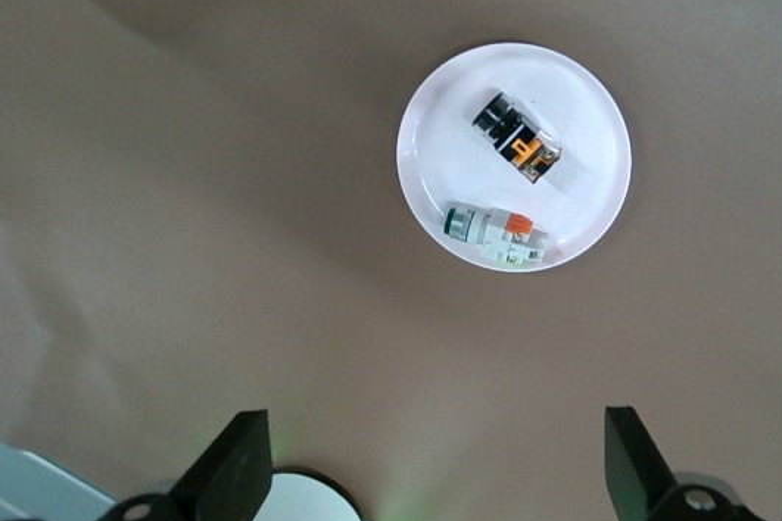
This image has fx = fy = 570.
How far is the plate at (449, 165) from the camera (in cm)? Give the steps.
Real span: about 18.3 cm
Edge pixels: (398, 157), (631, 157)
Apparent span = 631 - 398 = 233 px
Depth = focal length * real span / apparent span = 570 * 18.3 / 233 = 44.8 cm
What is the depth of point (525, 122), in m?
0.42
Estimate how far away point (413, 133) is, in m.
0.46
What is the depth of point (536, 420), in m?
0.54
